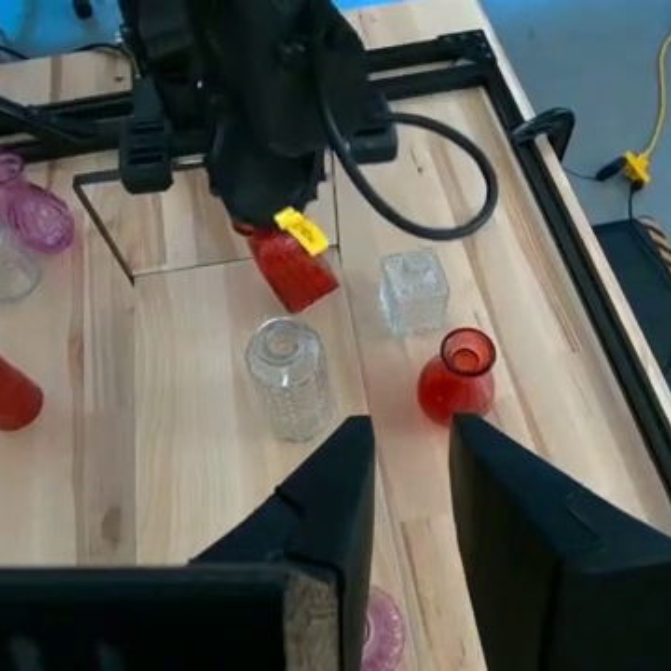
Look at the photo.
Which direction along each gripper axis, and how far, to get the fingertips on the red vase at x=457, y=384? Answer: Right 7 cm; down 15 cm; forward 34 cm.
